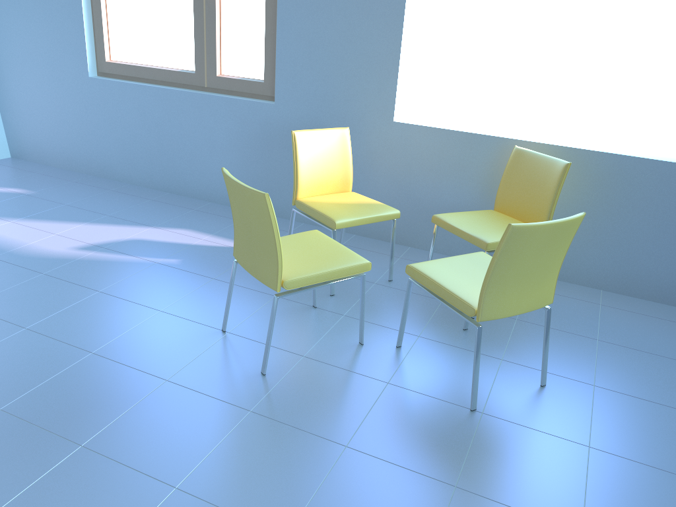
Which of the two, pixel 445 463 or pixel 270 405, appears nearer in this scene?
pixel 445 463

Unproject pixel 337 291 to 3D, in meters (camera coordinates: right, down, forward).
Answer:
(0.00, 0.18, 2.85)

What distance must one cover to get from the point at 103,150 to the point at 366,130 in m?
2.06

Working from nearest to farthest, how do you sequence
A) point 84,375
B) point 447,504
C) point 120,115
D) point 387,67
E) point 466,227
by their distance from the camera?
point 447,504, point 84,375, point 466,227, point 387,67, point 120,115

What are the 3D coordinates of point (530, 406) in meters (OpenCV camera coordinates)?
(0.69, 0.55, 2.10)

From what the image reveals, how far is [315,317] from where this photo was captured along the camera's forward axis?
2602 millimetres

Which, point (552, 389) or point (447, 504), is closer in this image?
point (447, 504)

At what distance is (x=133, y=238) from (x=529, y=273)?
223cm

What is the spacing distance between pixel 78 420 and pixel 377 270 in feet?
5.50

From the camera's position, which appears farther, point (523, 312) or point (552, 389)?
point (552, 389)

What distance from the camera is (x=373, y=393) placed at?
83.2 inches

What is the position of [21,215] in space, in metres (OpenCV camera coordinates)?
(-1.89, -0.23, 3.50)

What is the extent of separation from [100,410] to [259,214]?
32.7 inches

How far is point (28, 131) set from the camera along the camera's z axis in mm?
4466

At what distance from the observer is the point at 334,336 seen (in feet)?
8.08

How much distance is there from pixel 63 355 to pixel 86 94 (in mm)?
2528

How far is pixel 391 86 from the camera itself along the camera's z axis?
10.4 feet

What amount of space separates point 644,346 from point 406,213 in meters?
1.41

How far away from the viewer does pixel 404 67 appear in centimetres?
321

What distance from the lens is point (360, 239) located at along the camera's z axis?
3516mm

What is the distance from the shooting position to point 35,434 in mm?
1805

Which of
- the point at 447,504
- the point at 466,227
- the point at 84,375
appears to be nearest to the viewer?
the point at 447,504

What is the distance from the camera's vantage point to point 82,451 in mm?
1750
